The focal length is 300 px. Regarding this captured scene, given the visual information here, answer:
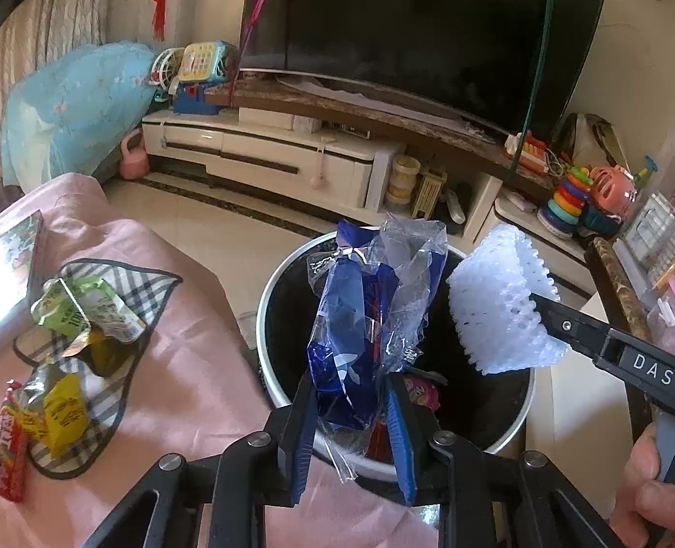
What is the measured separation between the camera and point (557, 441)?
1.640 ft

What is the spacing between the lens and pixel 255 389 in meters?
0.17

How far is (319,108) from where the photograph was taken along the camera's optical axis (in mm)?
851

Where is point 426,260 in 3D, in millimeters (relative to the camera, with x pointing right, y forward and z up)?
(39, 130, 7)

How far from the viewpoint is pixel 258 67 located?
1021 mm

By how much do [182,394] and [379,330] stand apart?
128 millimetres

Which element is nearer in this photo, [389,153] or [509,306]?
[509,306]

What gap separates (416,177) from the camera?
95.0cm

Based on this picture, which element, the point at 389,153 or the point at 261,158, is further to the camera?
the point at 261,158

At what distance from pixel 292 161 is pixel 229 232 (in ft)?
1.10

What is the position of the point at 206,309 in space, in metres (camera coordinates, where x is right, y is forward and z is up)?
(-0.100, 0.212, -0.025)

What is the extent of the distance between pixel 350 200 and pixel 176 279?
33.12 inches

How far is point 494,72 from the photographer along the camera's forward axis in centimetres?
72.8

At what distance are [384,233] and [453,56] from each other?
3.307 ft

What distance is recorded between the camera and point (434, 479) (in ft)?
0.20

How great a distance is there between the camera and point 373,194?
38.68 inches

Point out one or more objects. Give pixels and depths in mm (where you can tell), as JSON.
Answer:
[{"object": "red candy wrapper", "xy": [10, 448]}, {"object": "pink tablecloth", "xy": [191, 362], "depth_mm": 168}, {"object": "green crumpled carton", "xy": [83, 308]}, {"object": "trash bin", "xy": [269, 313], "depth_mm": 189}, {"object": "checked cloth mat", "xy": [122, 284], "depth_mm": 206}, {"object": "pink packet", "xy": [423, 391], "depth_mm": 247}]

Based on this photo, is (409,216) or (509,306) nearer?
(509,306)
